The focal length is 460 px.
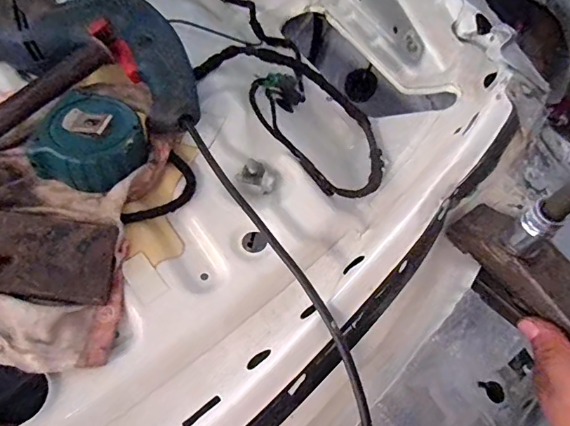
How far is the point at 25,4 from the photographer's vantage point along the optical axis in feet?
1.34

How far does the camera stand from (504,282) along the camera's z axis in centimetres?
35.3

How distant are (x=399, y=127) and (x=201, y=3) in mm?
318

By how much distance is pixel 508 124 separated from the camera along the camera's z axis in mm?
408

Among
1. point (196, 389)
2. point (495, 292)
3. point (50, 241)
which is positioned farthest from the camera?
point (495, 292)

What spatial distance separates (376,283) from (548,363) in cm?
13.6

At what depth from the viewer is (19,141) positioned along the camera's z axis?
0.39 m

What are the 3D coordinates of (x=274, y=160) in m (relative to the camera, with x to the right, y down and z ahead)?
(-0.010, -0.045, 0.407)

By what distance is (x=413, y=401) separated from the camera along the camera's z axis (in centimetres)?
73.4

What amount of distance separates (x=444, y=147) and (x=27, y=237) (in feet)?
1.15

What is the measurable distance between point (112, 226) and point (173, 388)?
0.424 ft

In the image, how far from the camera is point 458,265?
0.36m

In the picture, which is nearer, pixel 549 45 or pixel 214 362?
pixel 214 362

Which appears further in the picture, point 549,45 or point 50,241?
point 549,45

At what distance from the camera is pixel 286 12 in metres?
0.61

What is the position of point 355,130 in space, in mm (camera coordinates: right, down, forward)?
(75, -86, 504)

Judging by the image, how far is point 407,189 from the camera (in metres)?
0.40

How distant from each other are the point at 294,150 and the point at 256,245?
99 millimetres

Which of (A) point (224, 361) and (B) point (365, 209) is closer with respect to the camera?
(A) point (224, 361)

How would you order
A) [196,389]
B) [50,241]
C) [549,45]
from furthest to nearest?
[549,45] > [50,241] > [196,389]

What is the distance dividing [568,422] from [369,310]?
15.5cm

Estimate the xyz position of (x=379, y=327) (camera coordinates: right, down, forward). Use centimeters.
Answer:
(6.7, 8.3, 32.3)

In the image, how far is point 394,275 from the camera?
32.1cm
